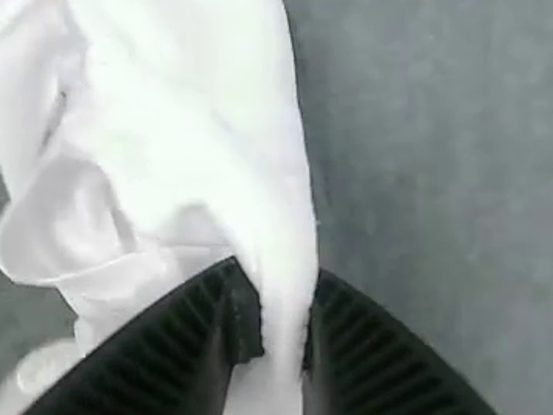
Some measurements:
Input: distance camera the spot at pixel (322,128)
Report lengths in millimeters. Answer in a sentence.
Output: The z-distance from the camera to the spot at pixel (322,128) is 323 mm.
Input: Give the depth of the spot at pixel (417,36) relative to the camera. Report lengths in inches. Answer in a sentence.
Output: Along the camera's viewing axis, the spot at pixel (417,36) is 13.1 in out.
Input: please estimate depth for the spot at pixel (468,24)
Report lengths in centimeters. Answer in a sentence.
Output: The spot at pixel (468,24) is at a depth of 34.2 cm.
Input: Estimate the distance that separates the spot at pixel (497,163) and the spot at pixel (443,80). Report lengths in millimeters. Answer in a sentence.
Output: The straight-line distance between the spot at pixel (497,163) and the spot at pixel (443,80) is 55 mm.
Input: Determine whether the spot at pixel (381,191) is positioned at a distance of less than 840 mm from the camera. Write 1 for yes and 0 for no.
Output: 1
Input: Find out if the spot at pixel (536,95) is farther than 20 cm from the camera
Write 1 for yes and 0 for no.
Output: 1
